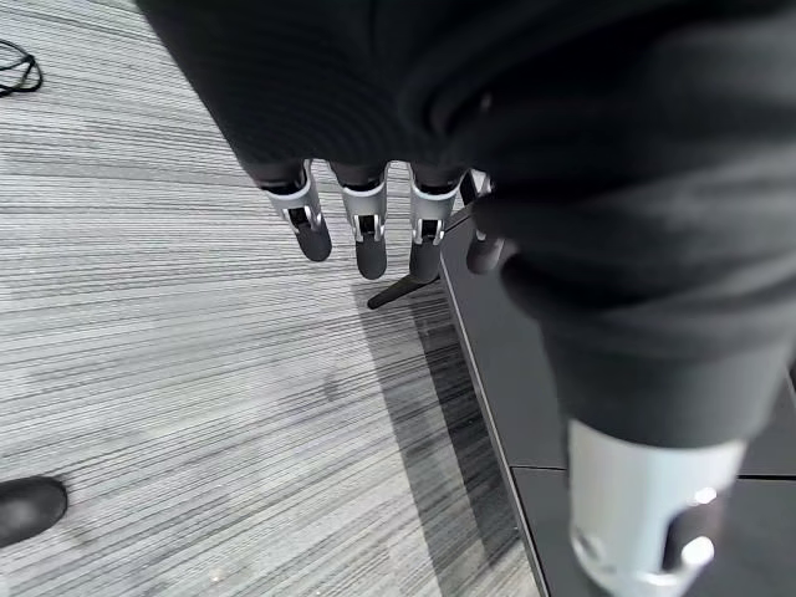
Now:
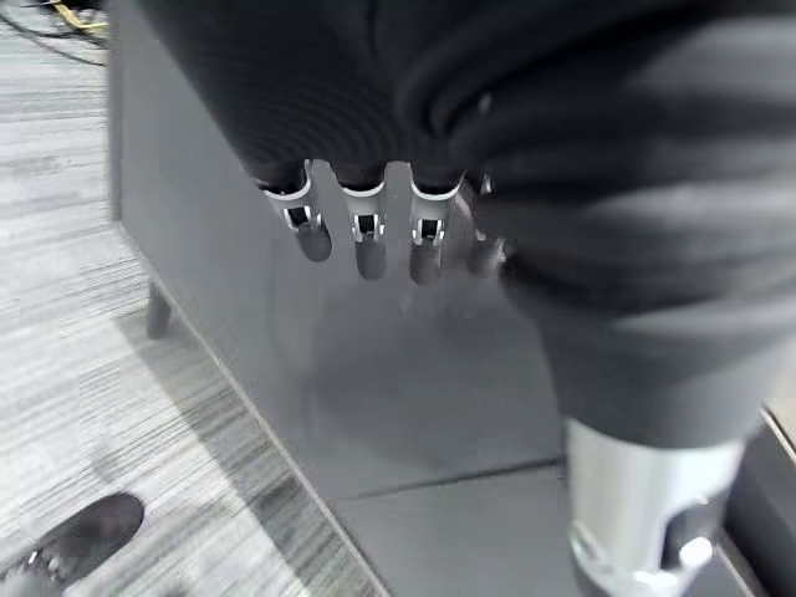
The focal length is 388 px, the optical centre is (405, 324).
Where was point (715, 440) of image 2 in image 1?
on the gripper
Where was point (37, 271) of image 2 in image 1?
hidden
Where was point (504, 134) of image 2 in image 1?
on the gripper
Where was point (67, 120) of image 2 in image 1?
hidden
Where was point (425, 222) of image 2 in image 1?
on the gripper
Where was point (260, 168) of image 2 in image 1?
on the gripper
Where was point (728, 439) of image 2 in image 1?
on the gripper
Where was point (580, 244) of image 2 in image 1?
on the gripper
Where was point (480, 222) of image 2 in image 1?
on the gripper
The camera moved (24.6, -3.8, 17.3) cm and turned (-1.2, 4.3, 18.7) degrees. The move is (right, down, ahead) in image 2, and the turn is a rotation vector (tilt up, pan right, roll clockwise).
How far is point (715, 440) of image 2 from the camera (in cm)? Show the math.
In image 1: it moves with the camera, so can't triangulate
Estimated depth ≈ 7.1 cm
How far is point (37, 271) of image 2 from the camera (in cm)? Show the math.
In image 1: hidden, so can't triangulate
Estimated depth ≈ 55.6 cm
